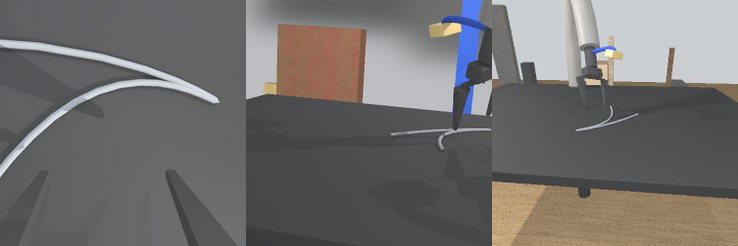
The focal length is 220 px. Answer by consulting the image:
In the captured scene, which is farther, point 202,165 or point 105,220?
point 202,165

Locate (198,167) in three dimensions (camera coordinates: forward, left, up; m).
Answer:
(0.246, -0.081, -0.048)

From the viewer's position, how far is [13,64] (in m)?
0.182

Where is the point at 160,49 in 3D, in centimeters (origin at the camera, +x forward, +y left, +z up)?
(22.2, -3.7, 7.2)

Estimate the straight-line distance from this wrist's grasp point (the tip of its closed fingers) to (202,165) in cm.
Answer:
12.3

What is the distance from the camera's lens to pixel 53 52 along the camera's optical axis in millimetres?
192

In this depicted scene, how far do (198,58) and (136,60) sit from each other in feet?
0.225

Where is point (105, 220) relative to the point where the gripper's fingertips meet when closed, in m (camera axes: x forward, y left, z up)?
(0.046, 0.006, -0.058)

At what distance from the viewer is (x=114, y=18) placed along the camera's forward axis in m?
0.206

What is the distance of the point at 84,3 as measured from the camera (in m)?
0.197

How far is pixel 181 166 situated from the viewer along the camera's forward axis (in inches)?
9.43

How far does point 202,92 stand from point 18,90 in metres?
0.178

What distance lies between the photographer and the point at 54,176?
20.0 cm

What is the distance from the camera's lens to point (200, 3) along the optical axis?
23.2 centimetres

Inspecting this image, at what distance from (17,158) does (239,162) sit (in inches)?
9.34

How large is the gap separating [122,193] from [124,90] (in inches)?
3.98

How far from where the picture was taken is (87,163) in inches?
8.20

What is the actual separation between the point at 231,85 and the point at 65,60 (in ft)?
0.591

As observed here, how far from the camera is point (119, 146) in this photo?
0.711 feet

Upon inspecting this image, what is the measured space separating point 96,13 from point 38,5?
50 mm

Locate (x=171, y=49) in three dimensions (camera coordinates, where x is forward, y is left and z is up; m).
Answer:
(0.226, -0.048, 0.074)
